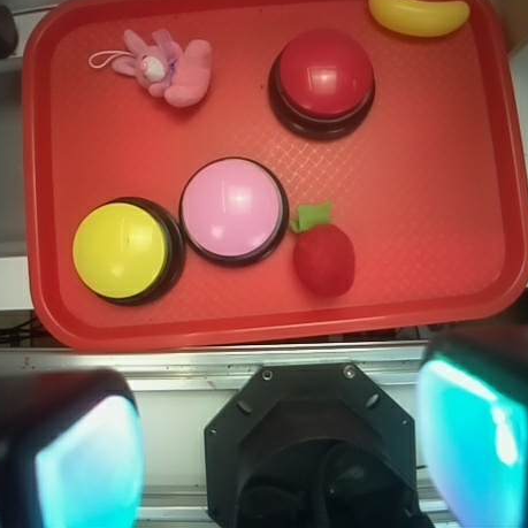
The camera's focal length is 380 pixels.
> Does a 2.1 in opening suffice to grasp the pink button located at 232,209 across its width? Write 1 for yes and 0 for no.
0
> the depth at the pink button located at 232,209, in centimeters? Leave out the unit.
27.9
